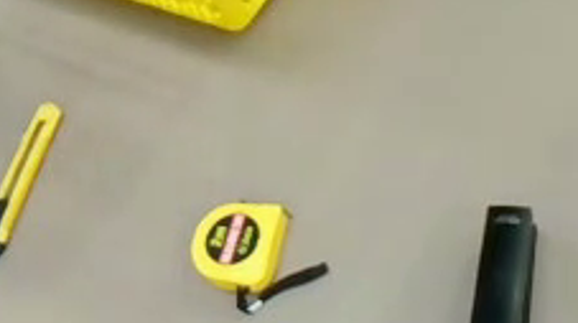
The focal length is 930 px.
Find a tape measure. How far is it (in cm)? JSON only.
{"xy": [240, 237], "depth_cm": 61.5}
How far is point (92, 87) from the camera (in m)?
0.737
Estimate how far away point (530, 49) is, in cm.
67.4
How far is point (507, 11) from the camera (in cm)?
69.7
